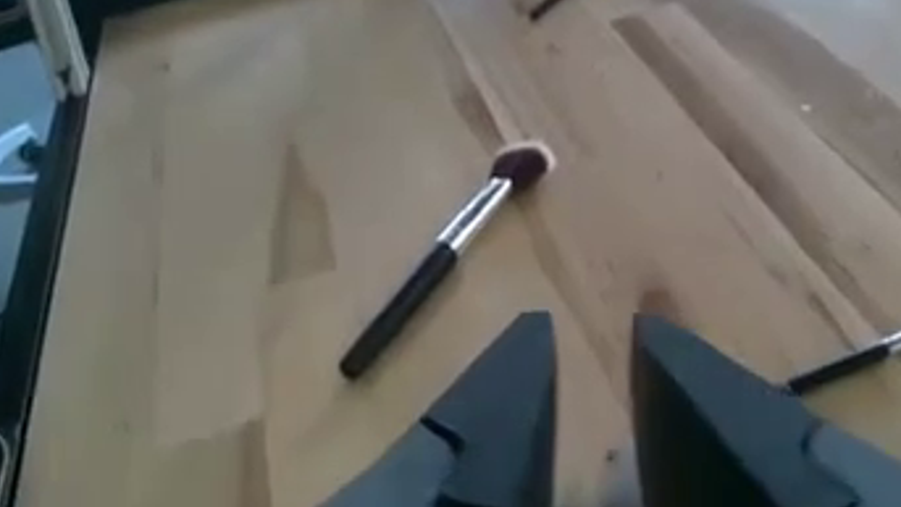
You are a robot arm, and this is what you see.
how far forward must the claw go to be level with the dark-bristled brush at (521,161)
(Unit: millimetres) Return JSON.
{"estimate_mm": 281}
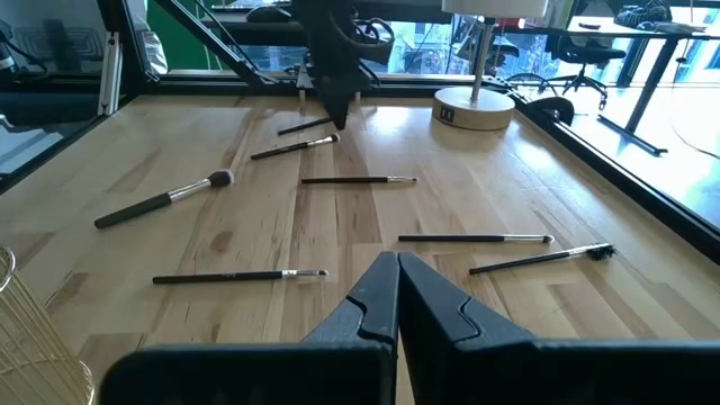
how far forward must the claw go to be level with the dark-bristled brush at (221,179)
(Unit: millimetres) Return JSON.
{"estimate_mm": 306}
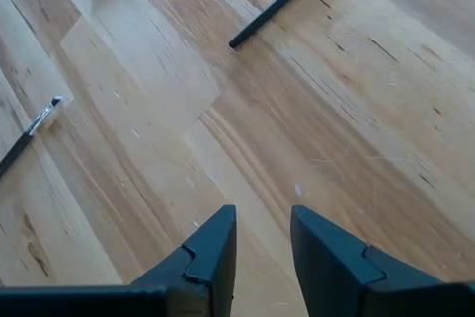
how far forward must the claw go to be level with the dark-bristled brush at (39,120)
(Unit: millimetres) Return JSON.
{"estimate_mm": 145}
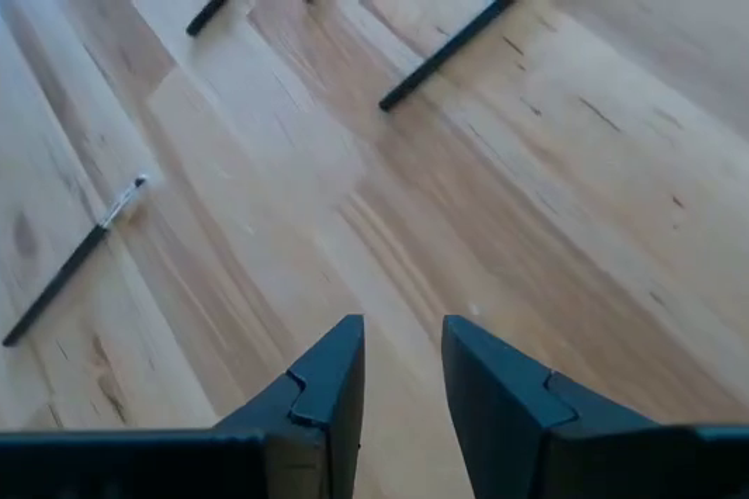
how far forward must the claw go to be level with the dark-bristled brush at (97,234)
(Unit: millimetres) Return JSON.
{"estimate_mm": 149}
